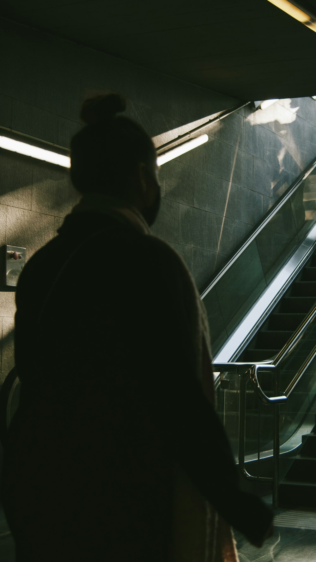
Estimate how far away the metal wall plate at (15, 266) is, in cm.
485.9
